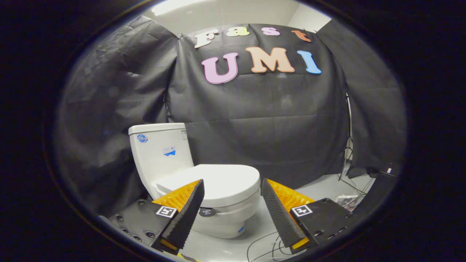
how much further back is the black cloth wall at pixel 262,127 compared to the cistern at pixel 160,153
Answer:
Approx. 303 millimetres
What's the distance from my viewpoint to the toilet at pixel 218,218?
Answer:
Approx. 250 millimetres
distance camera point 316,92
Answer:
Approx. 696 millimetres
Depth estimate for point 288,135, please.
Answer:
Approx. 782 millimetres
In this picture, how far from the camera is point 244,113?
Answer:
Approx. 817 millimetres
what is distance of point 209,76 to the camera
Answer:
Approx. 793 millimetres
